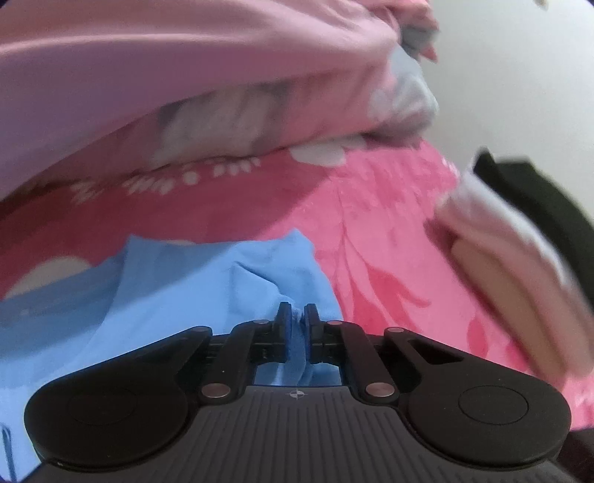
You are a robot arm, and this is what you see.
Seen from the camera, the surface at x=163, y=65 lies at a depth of 3.3 inches.
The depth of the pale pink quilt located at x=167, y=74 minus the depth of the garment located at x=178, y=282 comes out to -3.1 inches.
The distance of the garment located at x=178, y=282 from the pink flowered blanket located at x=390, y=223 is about 9.0 inches.
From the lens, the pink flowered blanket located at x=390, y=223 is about 11.8 inches away.
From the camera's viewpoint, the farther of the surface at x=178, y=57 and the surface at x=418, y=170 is the surface at x=418, y=170.
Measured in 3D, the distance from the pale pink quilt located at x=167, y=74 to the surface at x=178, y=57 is 0.5 inches.
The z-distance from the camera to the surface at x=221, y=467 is 1.5 inches.
